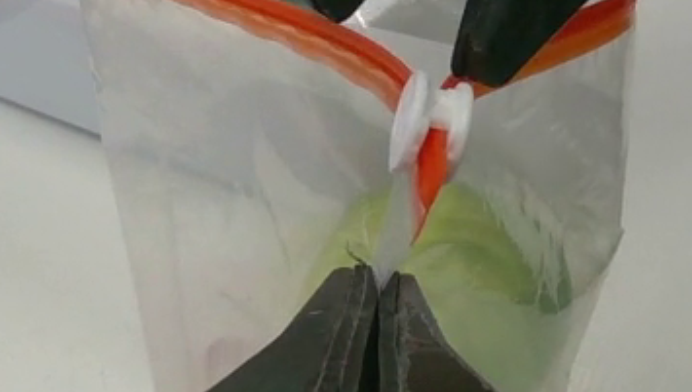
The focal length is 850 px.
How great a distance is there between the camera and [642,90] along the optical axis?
0.529m

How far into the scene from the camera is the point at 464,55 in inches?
5.06

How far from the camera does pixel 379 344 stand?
114mm

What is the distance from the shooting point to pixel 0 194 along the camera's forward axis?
55.0cm

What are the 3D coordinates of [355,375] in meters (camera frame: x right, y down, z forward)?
(0.001, 0.022, 0.105)

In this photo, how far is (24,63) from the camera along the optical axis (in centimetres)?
54.4

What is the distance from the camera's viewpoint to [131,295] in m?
0.467

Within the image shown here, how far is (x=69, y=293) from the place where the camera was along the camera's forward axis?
0.476 metres

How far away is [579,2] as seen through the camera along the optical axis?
0.133m

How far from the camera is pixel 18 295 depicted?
48.1 centimetres

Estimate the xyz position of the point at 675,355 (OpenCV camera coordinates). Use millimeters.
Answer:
(154, 75, 385)
